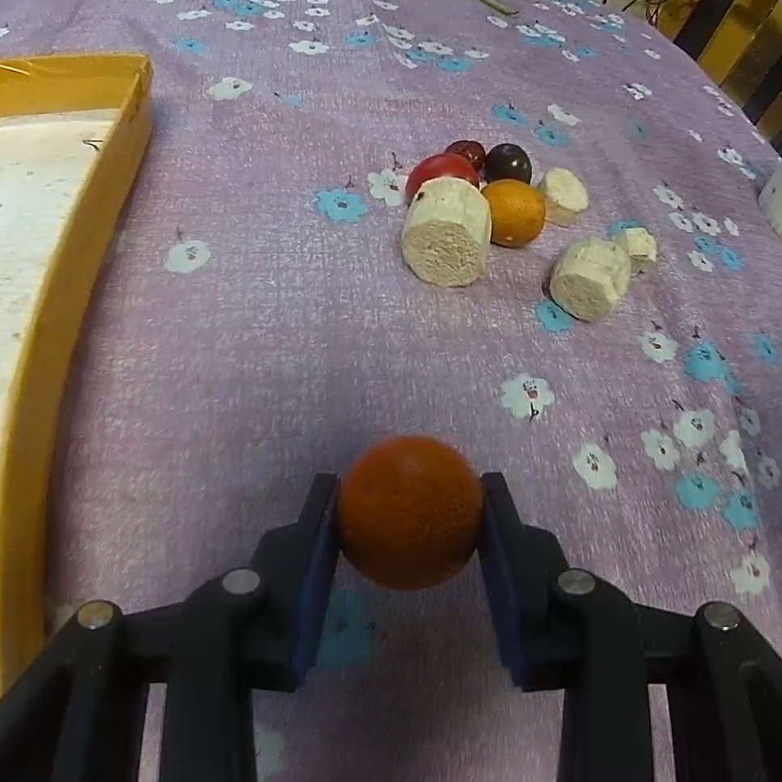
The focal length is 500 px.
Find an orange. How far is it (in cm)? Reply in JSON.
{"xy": [411, 496], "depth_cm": 9.9}
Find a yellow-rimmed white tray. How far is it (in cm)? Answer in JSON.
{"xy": [8, 165], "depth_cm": 17.5}
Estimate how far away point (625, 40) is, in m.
0.488
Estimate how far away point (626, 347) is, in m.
0.212
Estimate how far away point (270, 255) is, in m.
0.189
